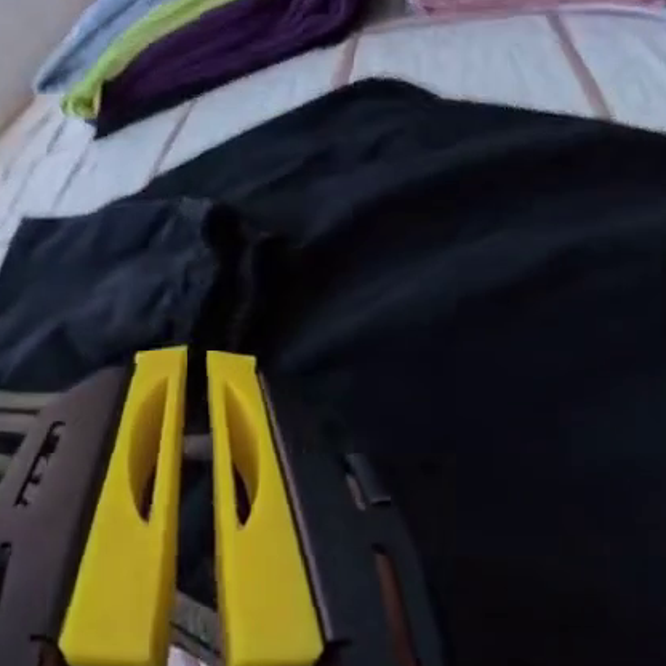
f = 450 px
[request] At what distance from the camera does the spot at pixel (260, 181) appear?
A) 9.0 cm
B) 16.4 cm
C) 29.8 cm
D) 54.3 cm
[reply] C
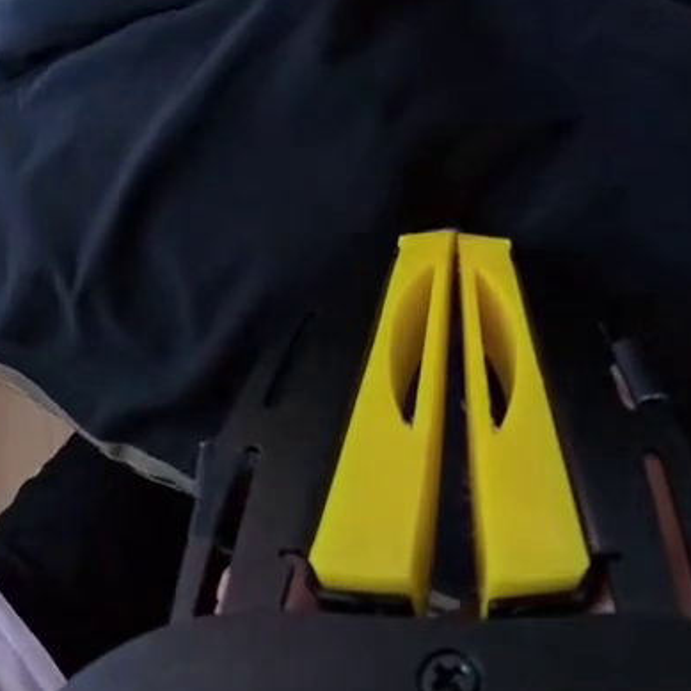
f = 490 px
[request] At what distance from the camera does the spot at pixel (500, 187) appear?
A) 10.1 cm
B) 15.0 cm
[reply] B
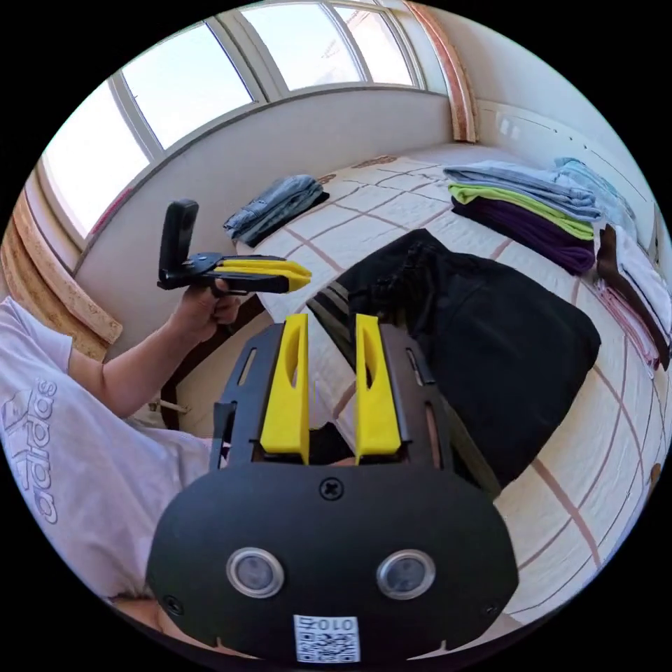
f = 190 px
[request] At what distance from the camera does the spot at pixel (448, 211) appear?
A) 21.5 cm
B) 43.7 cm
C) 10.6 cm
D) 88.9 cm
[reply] B
